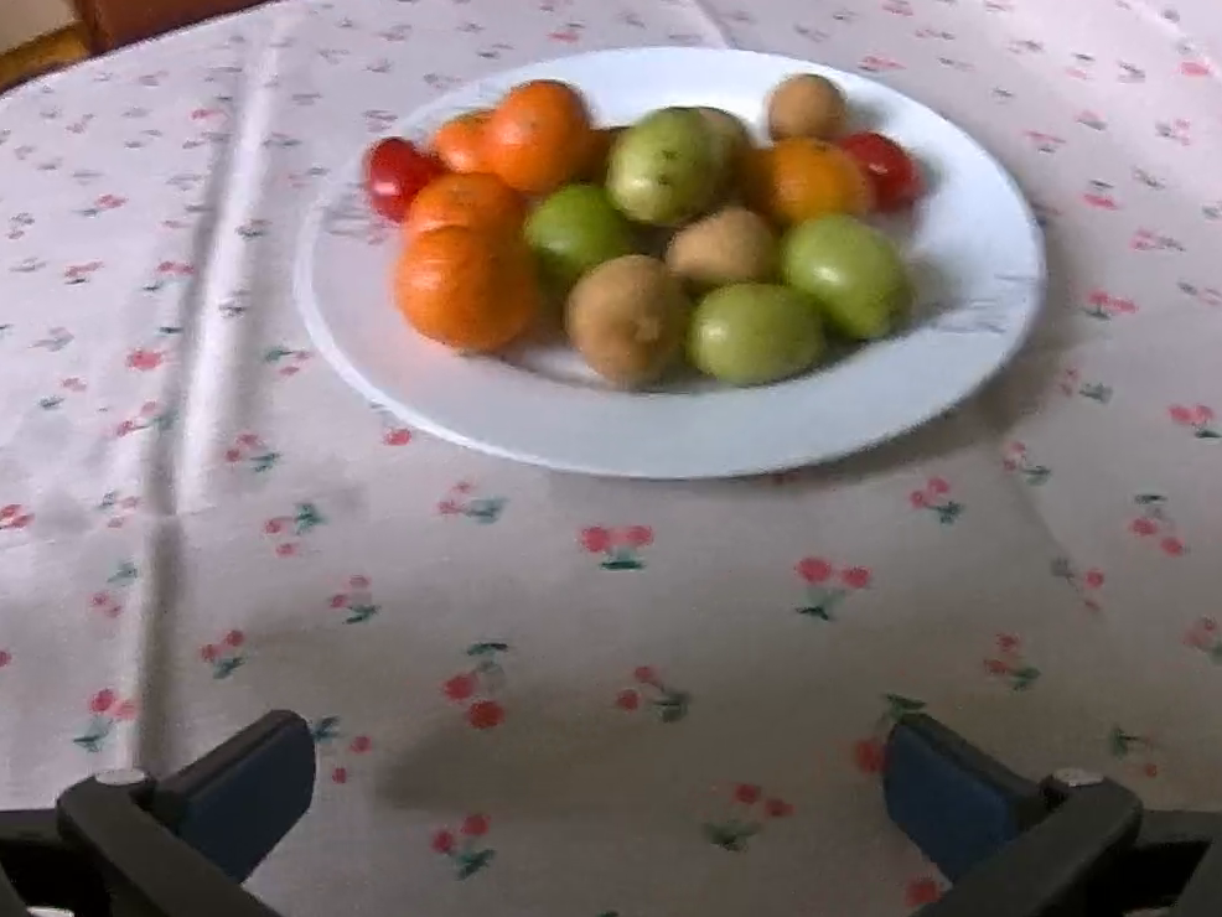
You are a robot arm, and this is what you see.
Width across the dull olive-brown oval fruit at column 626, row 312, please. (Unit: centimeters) 2.6 centimeters
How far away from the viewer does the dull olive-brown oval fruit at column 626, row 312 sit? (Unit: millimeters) 193 millimeters
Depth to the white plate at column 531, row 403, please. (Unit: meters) 0.199 meters
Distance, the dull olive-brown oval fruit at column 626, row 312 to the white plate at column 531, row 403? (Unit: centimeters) 2.8 centimeters
